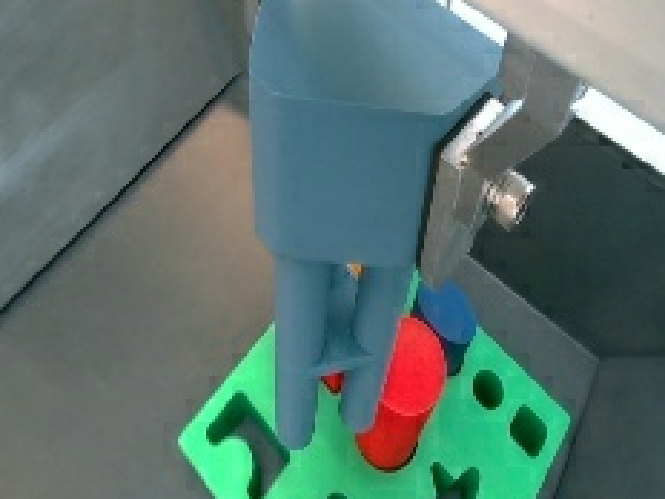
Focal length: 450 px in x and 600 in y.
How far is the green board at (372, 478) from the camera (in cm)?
35.0
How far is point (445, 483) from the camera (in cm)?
36.3
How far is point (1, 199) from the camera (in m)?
0.44
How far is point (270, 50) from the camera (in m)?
0.11
